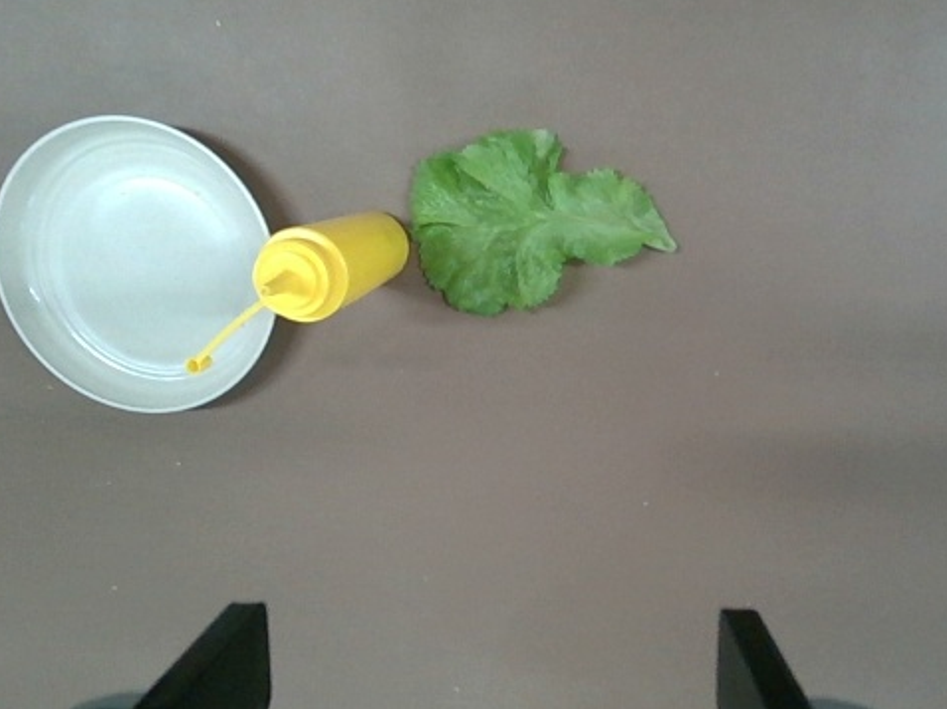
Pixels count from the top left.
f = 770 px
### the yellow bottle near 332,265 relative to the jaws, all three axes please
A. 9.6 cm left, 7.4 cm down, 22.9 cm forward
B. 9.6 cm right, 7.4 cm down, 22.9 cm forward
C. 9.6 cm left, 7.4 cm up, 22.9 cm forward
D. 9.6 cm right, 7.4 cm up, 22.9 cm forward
C

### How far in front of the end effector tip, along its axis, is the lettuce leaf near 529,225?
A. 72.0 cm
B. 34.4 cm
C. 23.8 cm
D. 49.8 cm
B

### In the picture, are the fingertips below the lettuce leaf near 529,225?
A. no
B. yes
B

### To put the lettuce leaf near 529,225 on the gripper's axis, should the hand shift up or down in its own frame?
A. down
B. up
B

